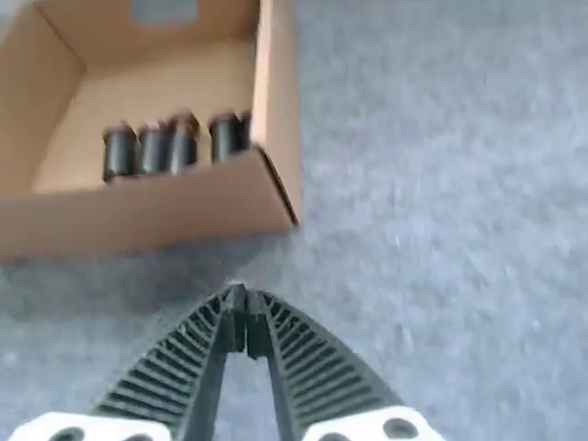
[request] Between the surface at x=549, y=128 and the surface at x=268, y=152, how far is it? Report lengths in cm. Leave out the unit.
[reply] 13.7
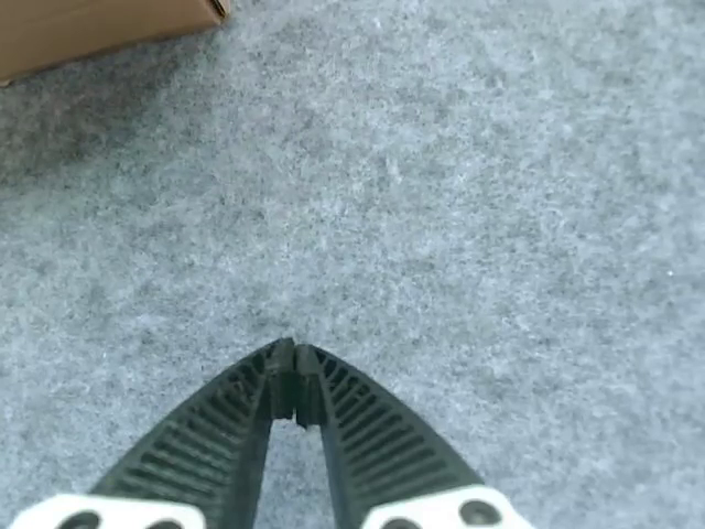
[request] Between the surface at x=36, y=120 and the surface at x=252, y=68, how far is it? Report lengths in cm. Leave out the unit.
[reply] 7.3
